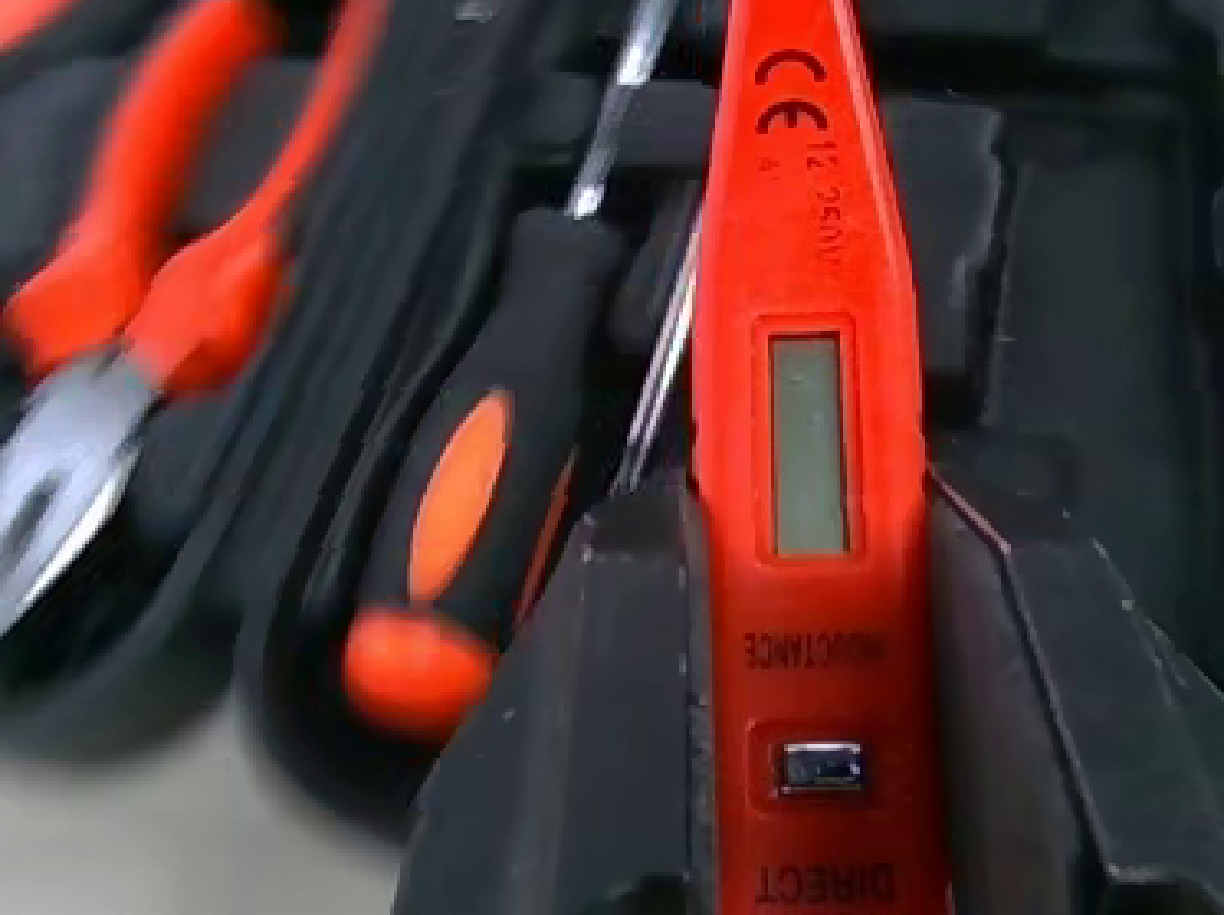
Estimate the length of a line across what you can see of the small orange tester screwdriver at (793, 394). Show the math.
Physical size ≈ 1.6 cm
Edge pixels: (694, 399), (920, 389)
Size in pixels = √((920 − 694)² + (399 − 389)²) = 226 px
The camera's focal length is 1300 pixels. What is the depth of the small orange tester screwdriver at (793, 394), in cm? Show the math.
Depth = focal length × physical size ÷ size in pixels = 1300 × 1.6 ÷ 226 = 9.2 cm
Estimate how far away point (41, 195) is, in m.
0.22
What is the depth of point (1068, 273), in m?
0.21
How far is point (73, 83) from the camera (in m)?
0.24
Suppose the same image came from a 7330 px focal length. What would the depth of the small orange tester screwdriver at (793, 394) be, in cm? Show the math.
Depth = focal length × physical size ÷ size in pixels = 7330 × 1.6 ÷ 226 = 51.9 cm
